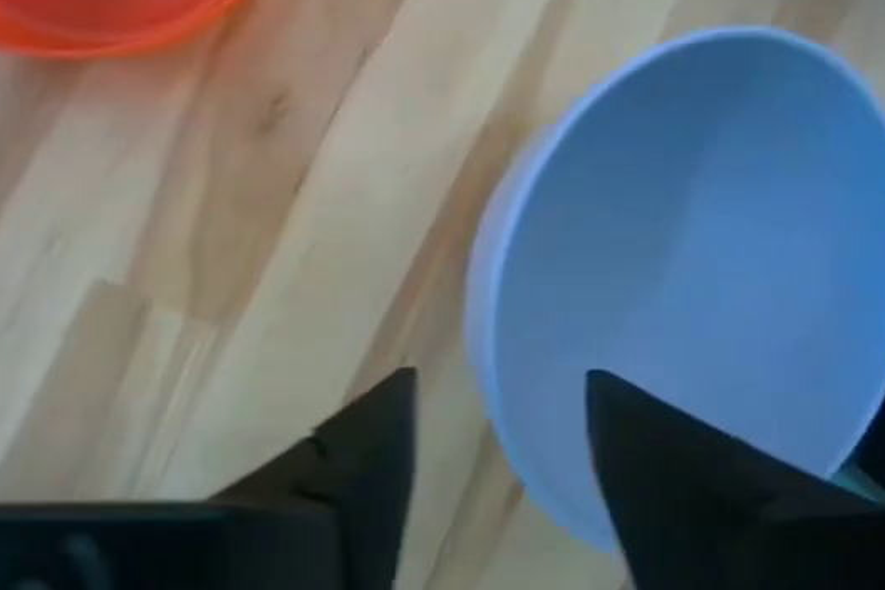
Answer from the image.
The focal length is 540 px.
1. Where does the white bowl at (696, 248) sit relative to the end effector, in its frame, along all three axes? No need to be exact.
right: 3 inches, then up: 0 inches, then forward: 4 inches
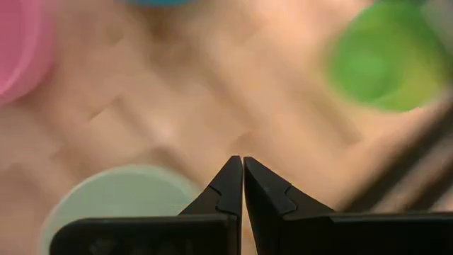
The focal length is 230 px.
2. Where does the pink round plastic bowl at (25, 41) sit relative to the end effector, in its frame, along all three axes? No need to be exact.
left: 9 inches, then up: 2 inches, then forward: 6 inches
